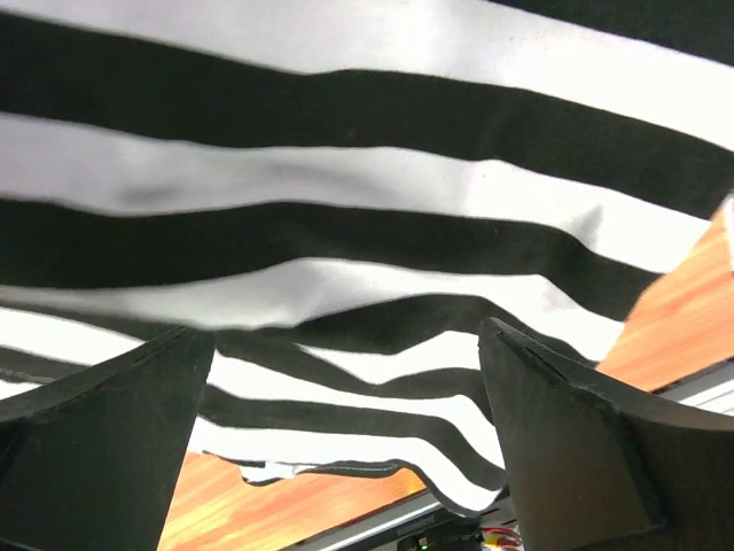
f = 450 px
1. Determine whether the black-and-white striped cloth at (367, 230) is within 20 mm of the end-effector fingertips. Return a boolean.
False
